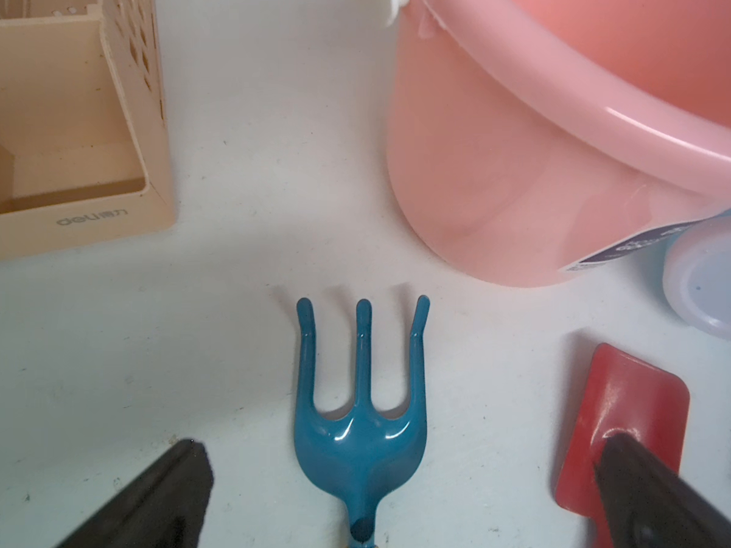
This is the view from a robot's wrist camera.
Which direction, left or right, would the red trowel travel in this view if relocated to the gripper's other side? Left
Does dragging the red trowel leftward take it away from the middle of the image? No
